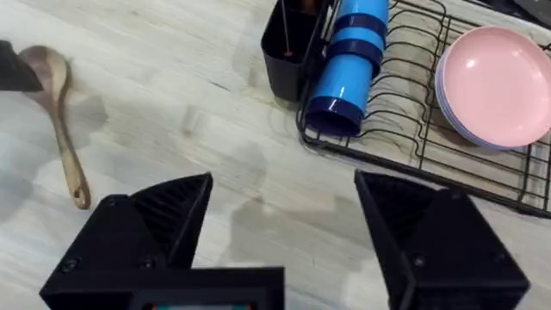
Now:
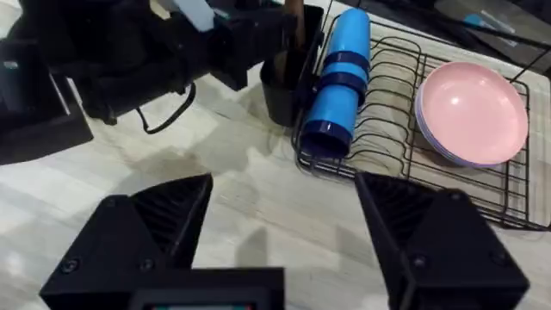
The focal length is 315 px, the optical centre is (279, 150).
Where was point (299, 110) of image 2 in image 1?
[305, 83]
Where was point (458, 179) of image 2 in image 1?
[475, 160]
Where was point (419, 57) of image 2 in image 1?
[443, 19]
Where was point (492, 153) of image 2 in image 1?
[516, 134]
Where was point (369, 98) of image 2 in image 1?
[385, 69]
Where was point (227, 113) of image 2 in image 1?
[224, 83]
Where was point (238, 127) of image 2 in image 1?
[237, 99]
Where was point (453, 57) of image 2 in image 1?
[480, 19]
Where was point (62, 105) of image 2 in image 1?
moved
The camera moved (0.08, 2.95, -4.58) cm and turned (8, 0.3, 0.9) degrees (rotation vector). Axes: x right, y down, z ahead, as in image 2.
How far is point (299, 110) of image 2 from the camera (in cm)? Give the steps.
In image 1: (305, 83)
Lens distortion: small
Corrected for the turn = (305, 83) rotated by (-8, -0.3, -0.9) degrees = (302, 128)
Parallax in y = 128 - 110 = 18 px
Pixels from centre = 128 - 150 = -22 px
Depth = (focal length * move down - pixels from centre * move ahead) / parallax = (315 * 2.95 - (-22) * (-4.58)) / 18 = (929.25 - 100.76) / 18 = 828.49 / 18 = 46.0 cm
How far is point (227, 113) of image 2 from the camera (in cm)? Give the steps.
In image 1: (224, 83)
Lens distortion: small
Corrected for the turn = (224, 83) rotated by (-8, -0.3, -0.9) degrees = (223, 129)
Parallax in y = 129 - 113 = 16 px
Pixels from centre = 129 - 150 = -21 px
Depth = (focal length * move down - pixels from centre * move ahead) / parallax = (315 * 2.95 - (-21) * (-4.58)) / 16 = (929.25 - 96.18) / 16 = 833.07 / 16 = 52.1 cm
